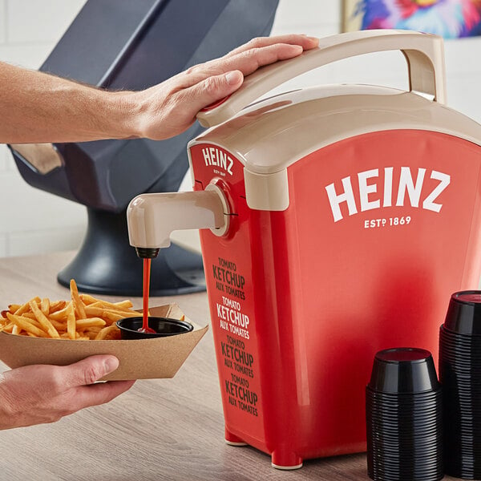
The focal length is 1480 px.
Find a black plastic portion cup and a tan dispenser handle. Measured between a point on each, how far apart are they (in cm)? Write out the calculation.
Black plastic portion cup: pixel (154, 324), depth ≈ 129.8 cm
Tan dispenser handle: pixel (341, 49), depth ≈ 125.5 cm
Difference in the image plane ≈ 28.5 cm
Depth difference = 129.8 - 125.5 = 4.3 cm
Total distance = √(difference in the image plane² + depth difference²) = √(28.5² + 4.3²) = 28.8 cm
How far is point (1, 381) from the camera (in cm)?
126.7
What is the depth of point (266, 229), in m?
1.216
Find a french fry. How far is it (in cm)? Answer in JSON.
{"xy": [112, 305], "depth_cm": 134.8}
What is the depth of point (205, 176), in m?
1.289
